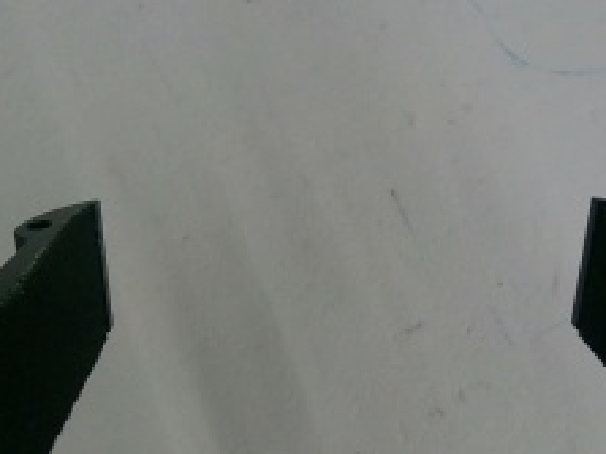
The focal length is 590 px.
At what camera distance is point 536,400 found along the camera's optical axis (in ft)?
0.65

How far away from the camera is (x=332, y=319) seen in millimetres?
192

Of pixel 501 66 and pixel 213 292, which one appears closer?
pixel 213 292

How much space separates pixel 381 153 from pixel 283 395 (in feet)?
0.28

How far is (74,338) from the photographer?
0.09 metres

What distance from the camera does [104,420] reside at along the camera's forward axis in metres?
0.18

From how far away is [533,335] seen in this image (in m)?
0.20

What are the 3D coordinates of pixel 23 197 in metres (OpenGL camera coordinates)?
(-0.088, 0.009, -0.182)

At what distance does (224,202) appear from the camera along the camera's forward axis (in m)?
0.19

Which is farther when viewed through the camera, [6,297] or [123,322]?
[123,322]

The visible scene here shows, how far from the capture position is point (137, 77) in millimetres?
193

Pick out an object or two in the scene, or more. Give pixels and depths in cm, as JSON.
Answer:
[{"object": "white cover", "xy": [316, 44], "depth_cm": 20.5}]

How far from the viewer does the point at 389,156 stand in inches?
8.02

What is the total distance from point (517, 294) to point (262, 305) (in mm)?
86

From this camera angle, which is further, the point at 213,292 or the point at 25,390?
the point at 213,292

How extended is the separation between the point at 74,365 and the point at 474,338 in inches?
5.66

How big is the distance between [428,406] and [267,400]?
2.02 inches

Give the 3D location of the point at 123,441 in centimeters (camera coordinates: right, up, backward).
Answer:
(-5.3, -6.4, -17.7)
